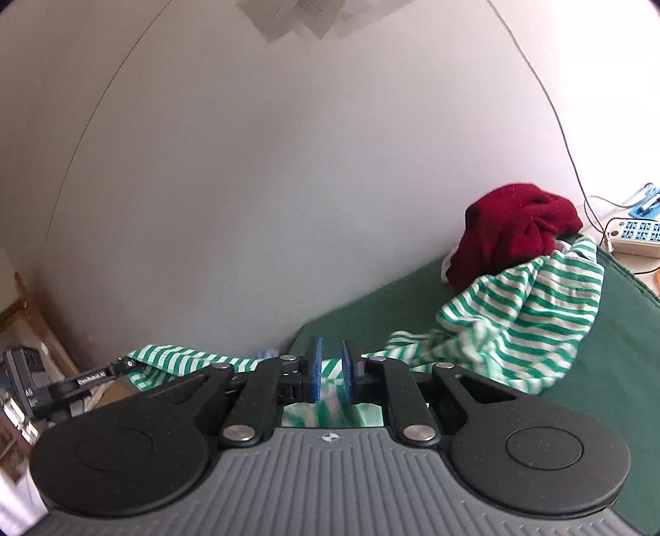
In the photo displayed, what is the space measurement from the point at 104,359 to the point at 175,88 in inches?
51.64

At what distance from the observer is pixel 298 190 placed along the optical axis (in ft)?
2.425

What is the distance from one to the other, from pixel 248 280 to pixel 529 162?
0.826 metres

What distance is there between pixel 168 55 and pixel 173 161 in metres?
0.321

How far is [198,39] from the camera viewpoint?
56.4cm

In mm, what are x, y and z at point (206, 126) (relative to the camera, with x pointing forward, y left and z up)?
(681, 335, 392)

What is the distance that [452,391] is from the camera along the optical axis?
74mm

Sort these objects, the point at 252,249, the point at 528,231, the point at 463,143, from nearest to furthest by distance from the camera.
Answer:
the point at 528,231 < the point at 463,143 < the point at 252,249

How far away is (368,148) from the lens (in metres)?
0.671

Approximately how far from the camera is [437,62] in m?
0.546

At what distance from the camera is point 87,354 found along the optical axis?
122.4 centimetres

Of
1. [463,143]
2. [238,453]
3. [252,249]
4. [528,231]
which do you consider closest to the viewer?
[238,453]

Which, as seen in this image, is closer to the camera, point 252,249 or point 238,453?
point 238,453

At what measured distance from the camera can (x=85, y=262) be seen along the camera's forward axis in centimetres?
92.8

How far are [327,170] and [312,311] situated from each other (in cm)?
40.3

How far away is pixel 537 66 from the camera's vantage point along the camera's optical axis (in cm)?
48.3

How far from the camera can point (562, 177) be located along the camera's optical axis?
0.593 m

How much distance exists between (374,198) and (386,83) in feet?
0.926

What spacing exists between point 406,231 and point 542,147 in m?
0.422

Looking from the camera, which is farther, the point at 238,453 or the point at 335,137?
the point at 335,137

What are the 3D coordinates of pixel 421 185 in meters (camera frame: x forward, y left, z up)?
(0.688, -0.205, 0.217)

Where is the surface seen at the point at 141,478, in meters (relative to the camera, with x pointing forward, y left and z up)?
(0.038, 0.035, -0.036)

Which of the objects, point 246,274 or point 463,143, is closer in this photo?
point 463,143
